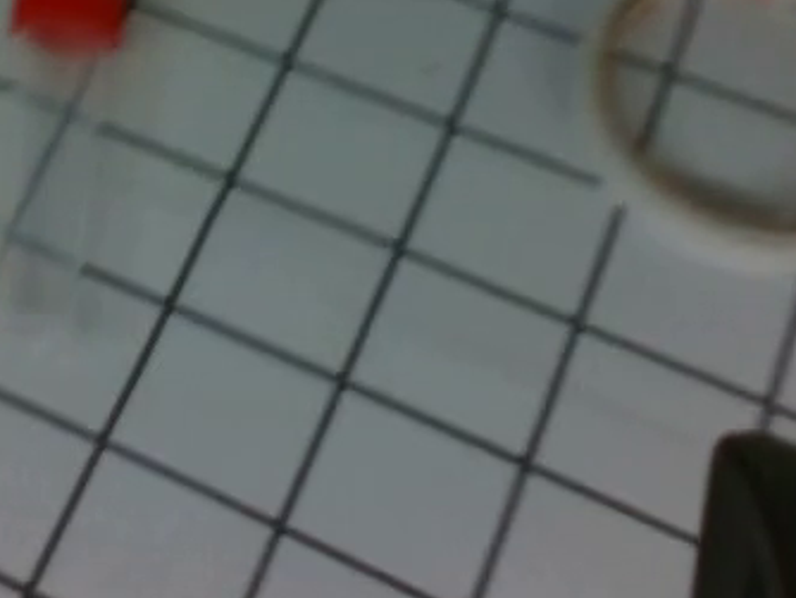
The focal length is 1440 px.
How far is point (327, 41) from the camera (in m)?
0.430
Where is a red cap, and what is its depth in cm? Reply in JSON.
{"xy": [67, 3], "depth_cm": 41.1}
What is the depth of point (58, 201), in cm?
39.8
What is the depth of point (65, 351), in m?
0.381
